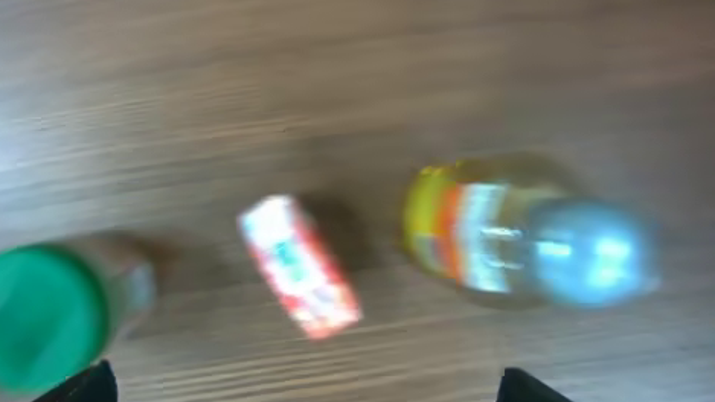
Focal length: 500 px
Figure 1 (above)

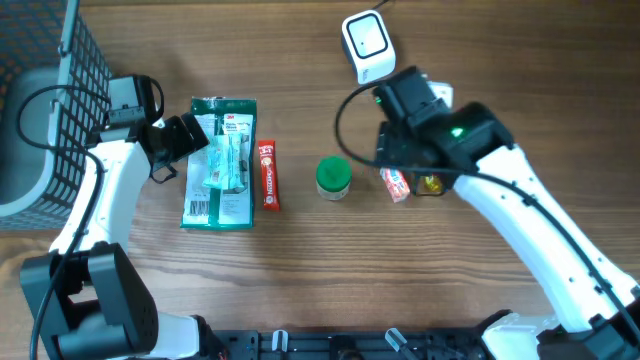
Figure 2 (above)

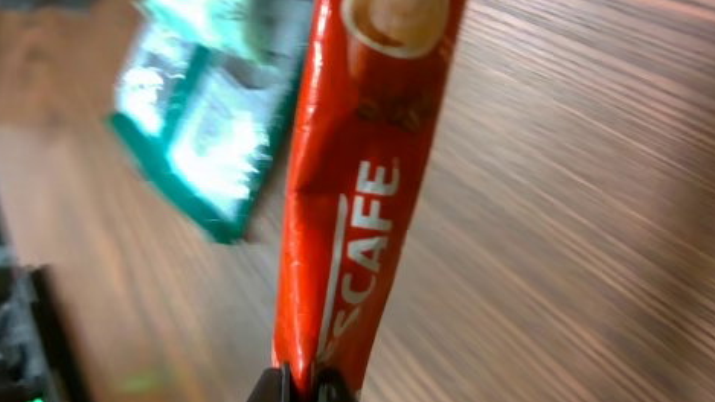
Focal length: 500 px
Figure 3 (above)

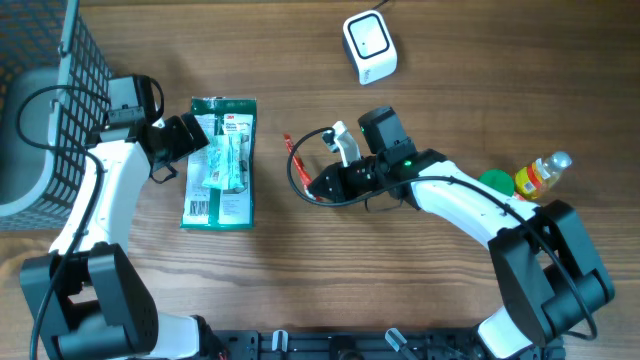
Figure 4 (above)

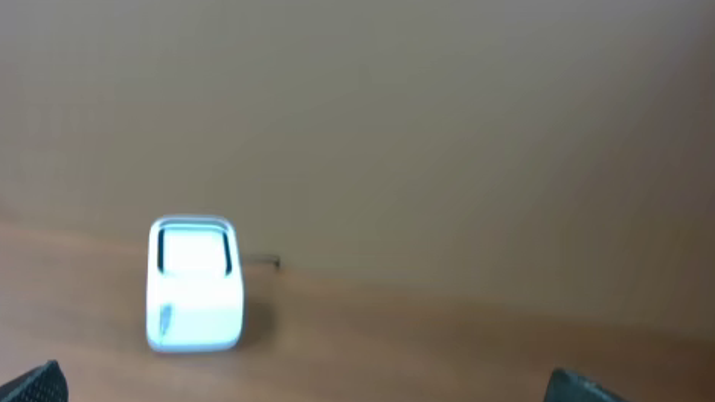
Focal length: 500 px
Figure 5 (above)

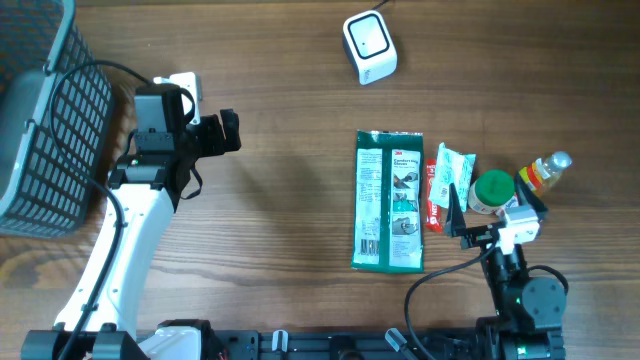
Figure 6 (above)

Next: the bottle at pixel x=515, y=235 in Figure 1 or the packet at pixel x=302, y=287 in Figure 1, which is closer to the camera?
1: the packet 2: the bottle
2
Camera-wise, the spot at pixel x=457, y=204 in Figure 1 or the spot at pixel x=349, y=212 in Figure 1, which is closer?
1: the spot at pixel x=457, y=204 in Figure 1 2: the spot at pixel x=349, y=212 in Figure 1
1
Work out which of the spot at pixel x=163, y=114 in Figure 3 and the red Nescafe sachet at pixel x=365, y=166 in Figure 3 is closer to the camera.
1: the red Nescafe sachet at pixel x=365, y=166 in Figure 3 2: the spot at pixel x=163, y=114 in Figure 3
1
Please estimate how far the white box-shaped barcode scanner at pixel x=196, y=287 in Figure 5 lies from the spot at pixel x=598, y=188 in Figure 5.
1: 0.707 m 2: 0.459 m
2
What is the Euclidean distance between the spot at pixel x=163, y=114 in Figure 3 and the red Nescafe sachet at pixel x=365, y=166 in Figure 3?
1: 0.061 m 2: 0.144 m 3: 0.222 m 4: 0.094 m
3
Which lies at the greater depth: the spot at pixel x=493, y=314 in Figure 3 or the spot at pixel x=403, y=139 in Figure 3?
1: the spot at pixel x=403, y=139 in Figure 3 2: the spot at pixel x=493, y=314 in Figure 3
2
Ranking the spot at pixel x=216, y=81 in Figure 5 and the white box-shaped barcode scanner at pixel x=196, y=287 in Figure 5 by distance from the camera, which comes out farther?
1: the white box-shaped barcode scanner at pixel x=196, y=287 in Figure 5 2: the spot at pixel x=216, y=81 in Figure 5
2
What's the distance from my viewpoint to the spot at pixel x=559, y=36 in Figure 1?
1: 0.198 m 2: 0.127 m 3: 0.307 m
3
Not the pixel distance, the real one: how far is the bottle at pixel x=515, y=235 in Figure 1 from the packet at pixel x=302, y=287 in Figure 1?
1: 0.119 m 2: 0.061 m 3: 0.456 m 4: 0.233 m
1
